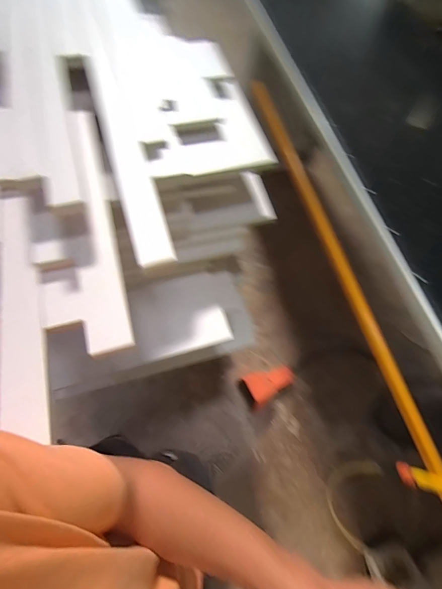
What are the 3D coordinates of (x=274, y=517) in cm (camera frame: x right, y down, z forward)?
(22.2, 92.2, 126.8)

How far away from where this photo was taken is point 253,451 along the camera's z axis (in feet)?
4.538

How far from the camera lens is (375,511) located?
117.1 cm

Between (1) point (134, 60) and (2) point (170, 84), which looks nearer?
(1) point (134, 60)

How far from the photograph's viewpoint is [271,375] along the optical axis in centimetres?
146.9

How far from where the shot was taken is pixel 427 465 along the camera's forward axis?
0.705m

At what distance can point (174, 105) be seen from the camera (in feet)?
2.089

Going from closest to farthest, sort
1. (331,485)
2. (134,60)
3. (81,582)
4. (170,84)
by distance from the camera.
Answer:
(81,582), (134,60), (170,84), (331,485)

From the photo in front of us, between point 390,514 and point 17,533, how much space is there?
1.386 metres

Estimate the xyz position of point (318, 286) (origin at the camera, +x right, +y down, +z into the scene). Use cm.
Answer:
(43.9, -3.5, 137.3)

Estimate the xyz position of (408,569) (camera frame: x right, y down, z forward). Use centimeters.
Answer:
(69.7, 102.4, 114.3)

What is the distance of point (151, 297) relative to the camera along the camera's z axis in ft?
2.537

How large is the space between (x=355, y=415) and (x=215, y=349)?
85.0 cm

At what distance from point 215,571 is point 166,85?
2.570ft

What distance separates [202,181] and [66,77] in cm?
29.5

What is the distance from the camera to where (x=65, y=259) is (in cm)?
39.7

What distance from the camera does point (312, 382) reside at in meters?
1.453

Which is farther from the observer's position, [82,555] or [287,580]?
[287,580]

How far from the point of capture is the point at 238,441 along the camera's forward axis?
4.615ft

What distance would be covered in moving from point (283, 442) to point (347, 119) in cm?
129.9

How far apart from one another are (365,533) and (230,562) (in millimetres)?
1209

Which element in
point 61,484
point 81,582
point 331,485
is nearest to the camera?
point 81,582

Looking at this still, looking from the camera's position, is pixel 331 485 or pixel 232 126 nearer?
pixel 232 126
